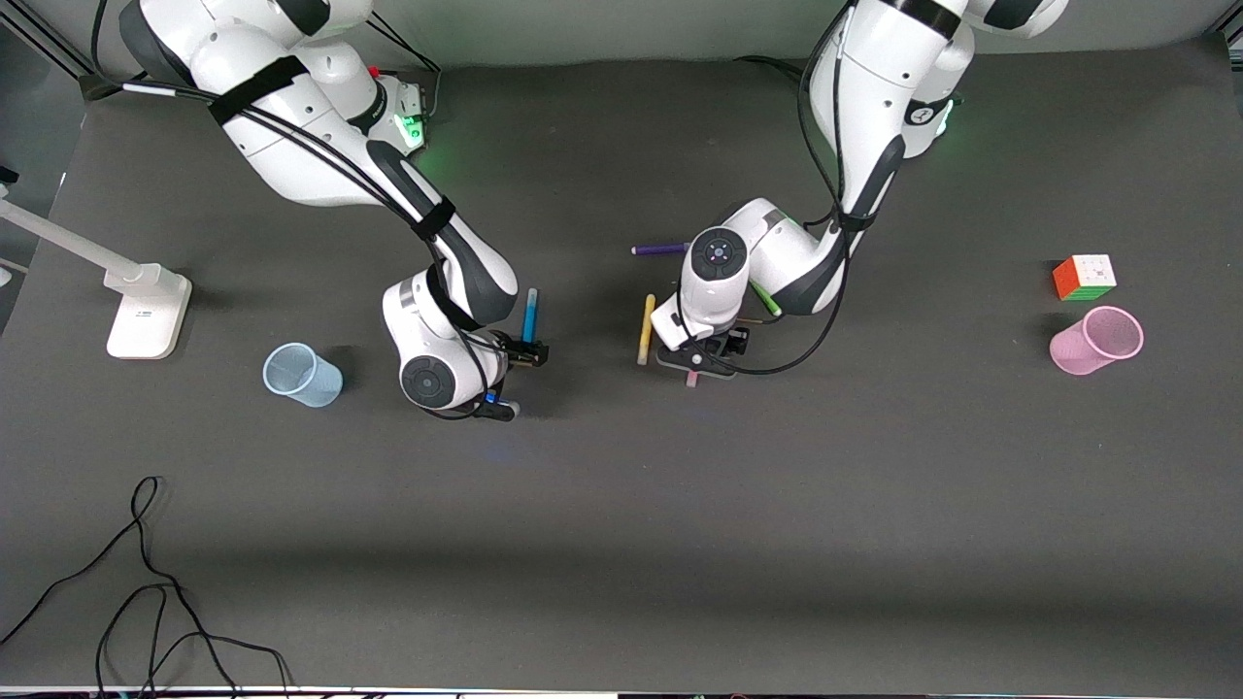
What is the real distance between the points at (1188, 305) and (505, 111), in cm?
130.5
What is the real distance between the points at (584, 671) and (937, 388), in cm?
72.7
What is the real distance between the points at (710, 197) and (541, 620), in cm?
80.2
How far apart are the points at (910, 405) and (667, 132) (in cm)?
68.6
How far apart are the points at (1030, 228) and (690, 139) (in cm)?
64.9
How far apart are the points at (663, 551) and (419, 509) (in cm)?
40.0
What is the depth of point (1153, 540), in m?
0.96
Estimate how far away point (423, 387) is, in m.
0.77
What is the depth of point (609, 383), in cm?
110.1
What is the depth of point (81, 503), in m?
1.06
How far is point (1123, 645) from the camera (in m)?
0.92
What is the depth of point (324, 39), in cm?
105.4
